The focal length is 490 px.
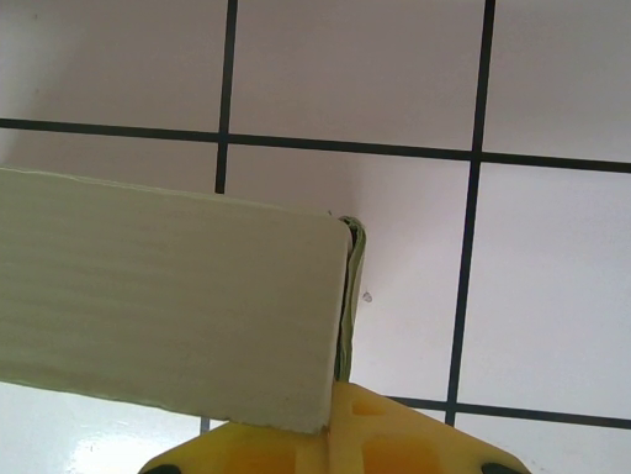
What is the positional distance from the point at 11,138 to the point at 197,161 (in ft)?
0.262

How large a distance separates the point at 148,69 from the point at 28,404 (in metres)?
0.151

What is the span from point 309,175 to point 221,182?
0.036 m

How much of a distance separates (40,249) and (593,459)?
21.2 centimetres

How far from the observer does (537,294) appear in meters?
0.190

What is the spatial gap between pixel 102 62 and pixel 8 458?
174 millimetres

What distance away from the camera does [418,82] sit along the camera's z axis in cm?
18.8

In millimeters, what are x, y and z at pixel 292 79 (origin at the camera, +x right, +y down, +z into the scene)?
(-9, -62, 192)

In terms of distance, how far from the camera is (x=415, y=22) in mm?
187

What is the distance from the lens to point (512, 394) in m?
0.194

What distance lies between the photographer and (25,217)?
0.262 ft

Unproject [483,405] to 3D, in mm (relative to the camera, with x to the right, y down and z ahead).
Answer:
(68, 68, 195)

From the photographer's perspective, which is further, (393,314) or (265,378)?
(393,314)

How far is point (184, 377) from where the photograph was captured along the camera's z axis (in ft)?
0.247

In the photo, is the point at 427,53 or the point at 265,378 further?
the point at 427,53

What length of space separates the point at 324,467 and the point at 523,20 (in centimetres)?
18.3

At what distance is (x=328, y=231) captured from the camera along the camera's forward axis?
8.5cm

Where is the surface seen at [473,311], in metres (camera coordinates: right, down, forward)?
(0.063, 0.030, 0.193)

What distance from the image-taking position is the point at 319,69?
0.191m

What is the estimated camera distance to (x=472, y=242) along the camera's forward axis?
0.626 ft

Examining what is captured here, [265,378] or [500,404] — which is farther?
[500,404]
